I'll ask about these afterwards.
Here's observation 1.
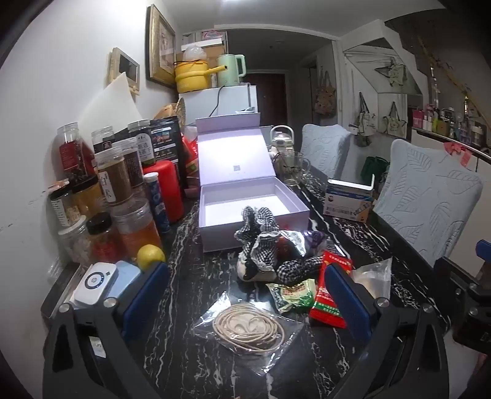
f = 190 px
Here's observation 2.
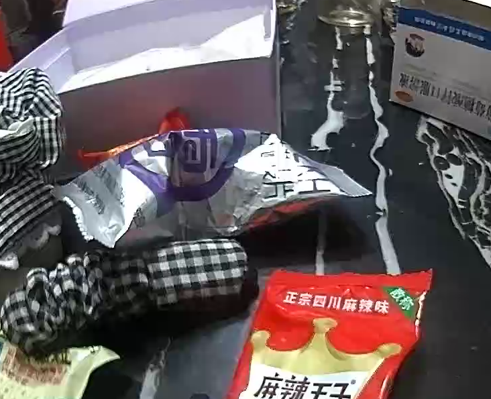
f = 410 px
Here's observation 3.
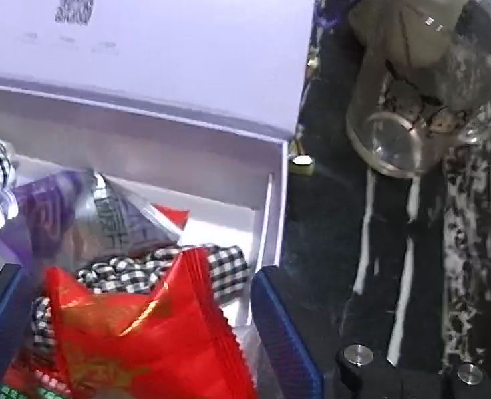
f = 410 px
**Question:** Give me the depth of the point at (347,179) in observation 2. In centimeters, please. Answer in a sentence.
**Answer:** It's roughly 17.2 cm from the lens.

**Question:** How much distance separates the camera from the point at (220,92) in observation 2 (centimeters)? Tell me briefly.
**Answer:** Looks like 21.3 cm.

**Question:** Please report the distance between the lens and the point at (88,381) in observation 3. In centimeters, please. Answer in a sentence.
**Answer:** I'd say 11.2 cm.

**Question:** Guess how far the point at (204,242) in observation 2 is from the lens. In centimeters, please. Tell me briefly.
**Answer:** 15.2 cm.

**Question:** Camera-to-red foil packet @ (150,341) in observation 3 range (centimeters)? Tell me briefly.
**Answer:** Close to 10.6 cm.

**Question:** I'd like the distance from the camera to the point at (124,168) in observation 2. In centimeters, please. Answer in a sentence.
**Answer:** The depth is 15.2 cm.

